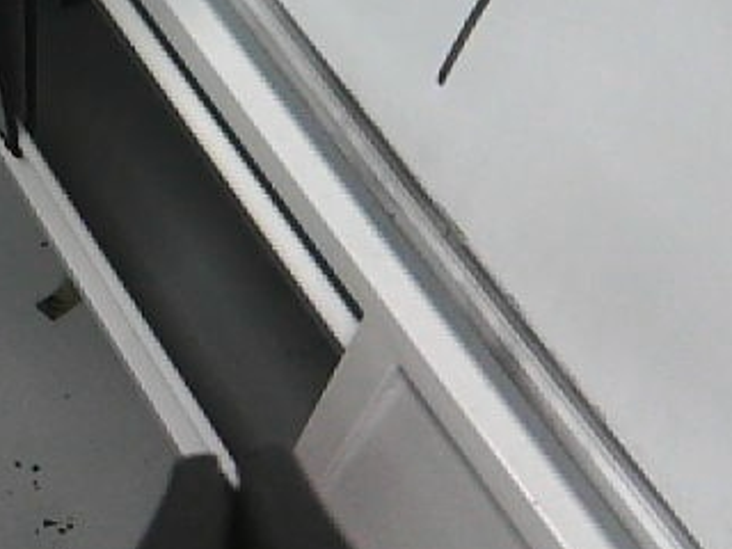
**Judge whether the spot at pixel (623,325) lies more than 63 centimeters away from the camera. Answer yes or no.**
no

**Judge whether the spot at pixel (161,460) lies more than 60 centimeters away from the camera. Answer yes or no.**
yes

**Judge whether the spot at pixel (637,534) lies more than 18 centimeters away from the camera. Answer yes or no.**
yes

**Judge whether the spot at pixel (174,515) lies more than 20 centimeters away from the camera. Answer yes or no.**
no

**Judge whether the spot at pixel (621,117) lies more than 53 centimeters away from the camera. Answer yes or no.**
no

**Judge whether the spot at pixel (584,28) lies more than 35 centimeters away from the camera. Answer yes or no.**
no

